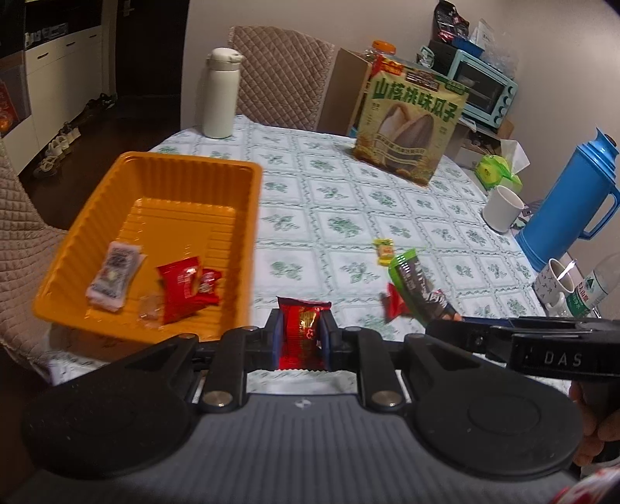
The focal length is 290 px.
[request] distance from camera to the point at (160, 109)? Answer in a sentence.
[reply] It's about 88.0 in away.
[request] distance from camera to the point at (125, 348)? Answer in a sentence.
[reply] It's about 9.4 in away.
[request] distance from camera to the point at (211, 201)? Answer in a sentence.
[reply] It's about 15.9 in away.
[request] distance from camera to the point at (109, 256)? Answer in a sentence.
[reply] It's about 11.0 in away.
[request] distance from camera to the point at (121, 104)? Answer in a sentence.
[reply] It's about 88.0 in away.
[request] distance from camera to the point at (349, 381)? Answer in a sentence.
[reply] It's about 10.7 in away.
